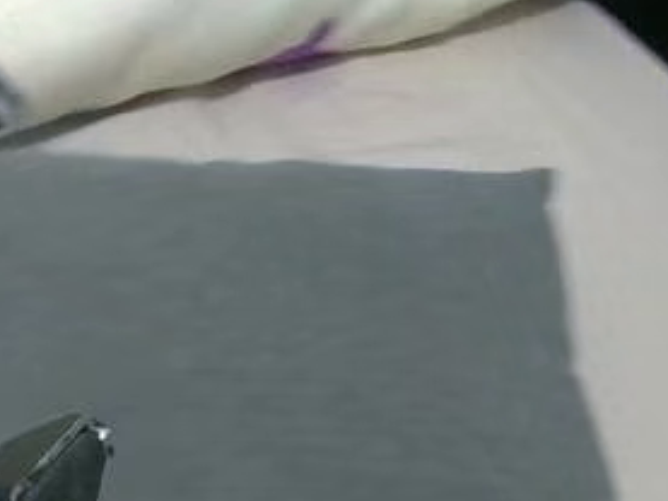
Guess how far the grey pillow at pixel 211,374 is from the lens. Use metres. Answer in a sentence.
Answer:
The range from the camera to the grey pillow at pixel 211,374 is 0.411 metres.
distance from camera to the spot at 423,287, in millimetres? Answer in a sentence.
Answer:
The distance from the camera to the spot at 423,287 is 461 millimetres.
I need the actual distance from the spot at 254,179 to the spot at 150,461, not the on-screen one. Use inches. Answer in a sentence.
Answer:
Taking depth into account, the spot at 254,179 and the spot at 150,461 are 6.4 inches apart.
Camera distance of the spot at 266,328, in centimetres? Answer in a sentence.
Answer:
Relative to the camera, the spot at 266,328 sits at a depth of 42.8 centimetres.
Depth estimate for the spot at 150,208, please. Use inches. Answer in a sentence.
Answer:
From the viewpoint of this photo, the spot at 150,208 is 18.3 inches away.
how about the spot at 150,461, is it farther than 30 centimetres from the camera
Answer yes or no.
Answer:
yes
